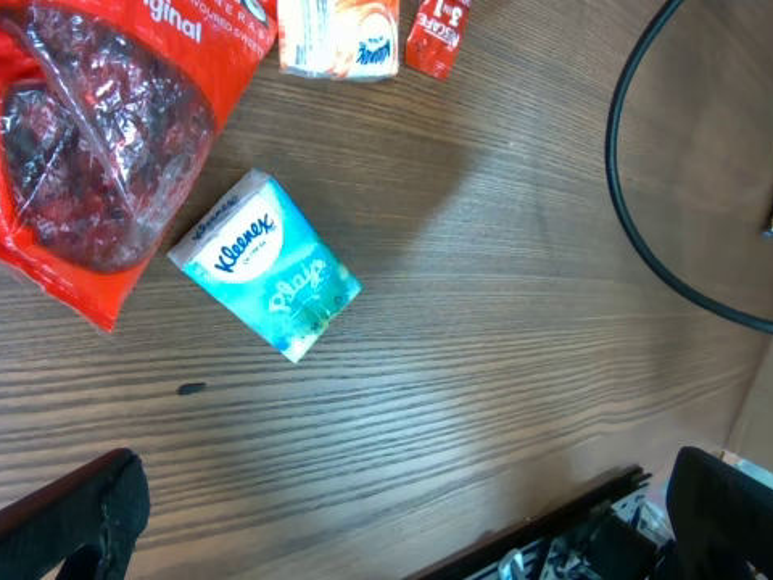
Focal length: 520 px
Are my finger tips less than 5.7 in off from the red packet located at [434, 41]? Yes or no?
No.
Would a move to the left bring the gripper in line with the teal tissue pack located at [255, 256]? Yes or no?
Yes.
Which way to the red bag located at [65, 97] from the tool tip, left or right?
Left.
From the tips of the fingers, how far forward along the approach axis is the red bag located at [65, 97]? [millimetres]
75 mm.
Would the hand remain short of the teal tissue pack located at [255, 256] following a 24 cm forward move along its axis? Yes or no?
No.
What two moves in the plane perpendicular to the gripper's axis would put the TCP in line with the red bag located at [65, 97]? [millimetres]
90 mm to the left, 58 mm up.
